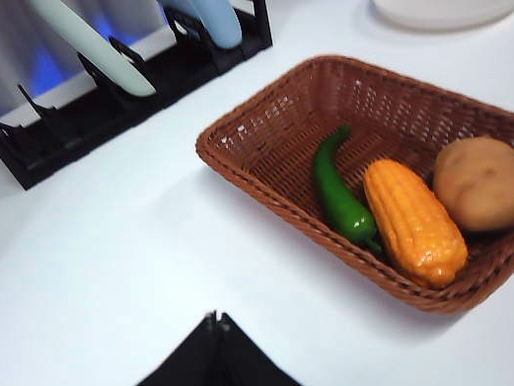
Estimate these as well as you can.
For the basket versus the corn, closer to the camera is the corn.
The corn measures 48mm across.
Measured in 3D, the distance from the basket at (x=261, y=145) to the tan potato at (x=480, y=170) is 218mm.
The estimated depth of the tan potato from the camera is 320mm.
